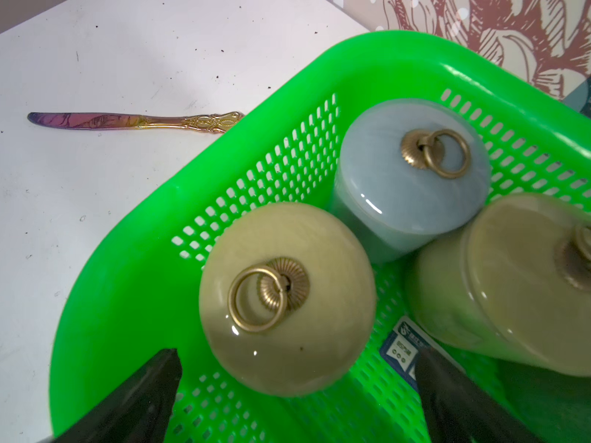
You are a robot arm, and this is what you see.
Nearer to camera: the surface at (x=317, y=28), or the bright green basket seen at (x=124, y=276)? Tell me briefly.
Closer: the bright green basket seen at (x=124, y=276)
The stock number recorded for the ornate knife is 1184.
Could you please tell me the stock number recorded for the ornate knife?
1184
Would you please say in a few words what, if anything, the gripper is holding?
Nothing, as far as can be seen
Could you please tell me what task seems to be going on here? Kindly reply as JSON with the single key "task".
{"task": "picking up or placing ring-topped canisters in a green basket"}
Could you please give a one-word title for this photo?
Canisters
